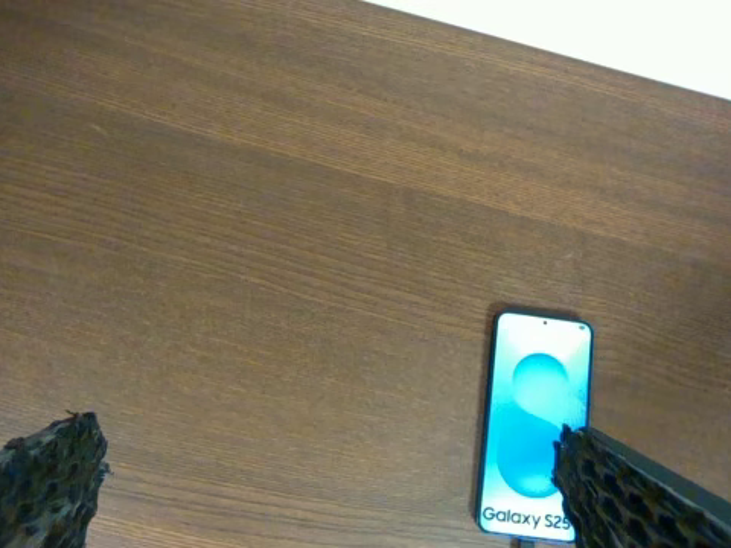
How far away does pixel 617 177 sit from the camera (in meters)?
0.418

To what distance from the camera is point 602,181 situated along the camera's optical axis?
41.5cm

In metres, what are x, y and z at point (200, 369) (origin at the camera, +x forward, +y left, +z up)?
(0.349, 0.119, -0.068)

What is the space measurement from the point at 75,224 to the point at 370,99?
246 mm

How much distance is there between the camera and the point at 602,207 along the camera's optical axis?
412 millimetres

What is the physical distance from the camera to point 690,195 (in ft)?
1.392

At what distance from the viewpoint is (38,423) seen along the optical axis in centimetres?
32.9

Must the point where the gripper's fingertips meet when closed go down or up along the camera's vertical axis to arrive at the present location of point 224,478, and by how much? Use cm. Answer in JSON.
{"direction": "down", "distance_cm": 11.0}

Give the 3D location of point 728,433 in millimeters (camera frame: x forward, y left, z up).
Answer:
(396, -281, -124)

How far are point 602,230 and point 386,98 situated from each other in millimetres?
205

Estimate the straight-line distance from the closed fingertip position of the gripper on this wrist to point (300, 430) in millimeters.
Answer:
272

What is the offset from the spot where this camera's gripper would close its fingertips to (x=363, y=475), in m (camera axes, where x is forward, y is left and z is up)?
(0.259, -0.004, -0.111)

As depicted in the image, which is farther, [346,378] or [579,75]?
[579,75]

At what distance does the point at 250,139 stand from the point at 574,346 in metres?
0.294

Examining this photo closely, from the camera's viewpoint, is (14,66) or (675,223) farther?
(675,223)

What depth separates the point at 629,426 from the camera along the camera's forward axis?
15.19 inches

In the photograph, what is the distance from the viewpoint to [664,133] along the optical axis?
430 millimetres

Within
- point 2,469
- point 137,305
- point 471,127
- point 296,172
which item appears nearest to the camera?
point 2,469

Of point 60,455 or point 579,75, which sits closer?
point 60,455

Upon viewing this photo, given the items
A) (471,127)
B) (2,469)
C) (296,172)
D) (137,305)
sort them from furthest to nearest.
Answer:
(471,127), (296,172), (137,305), (2,469)

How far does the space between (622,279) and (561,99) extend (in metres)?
0.157

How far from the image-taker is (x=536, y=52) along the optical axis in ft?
1.397

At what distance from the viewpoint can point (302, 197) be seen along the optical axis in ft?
1.245

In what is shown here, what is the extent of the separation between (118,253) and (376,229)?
0.636 feet

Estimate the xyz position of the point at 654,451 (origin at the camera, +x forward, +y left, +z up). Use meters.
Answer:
(0.385, -0.219, -0.135)

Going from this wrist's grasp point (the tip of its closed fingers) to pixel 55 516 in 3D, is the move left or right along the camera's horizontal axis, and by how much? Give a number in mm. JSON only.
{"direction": "left", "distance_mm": 46}

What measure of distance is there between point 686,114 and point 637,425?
26.6 cm
